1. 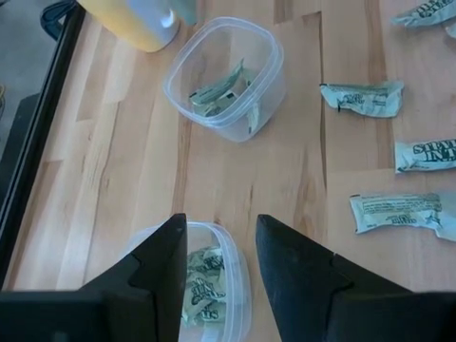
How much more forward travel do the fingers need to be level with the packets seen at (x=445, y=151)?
About 7.7 cm along the axis.
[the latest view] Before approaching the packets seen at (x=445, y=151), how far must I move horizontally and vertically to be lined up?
Go 13.7 cm right and 0.7 cm up.
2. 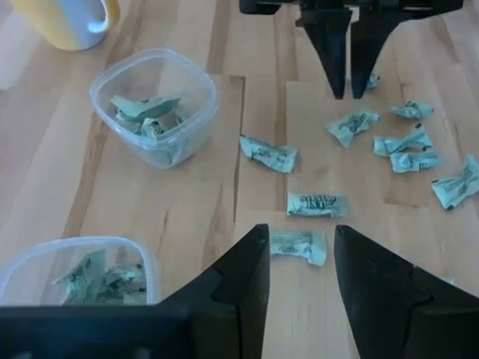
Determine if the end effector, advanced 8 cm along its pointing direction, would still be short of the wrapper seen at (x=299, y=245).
yes
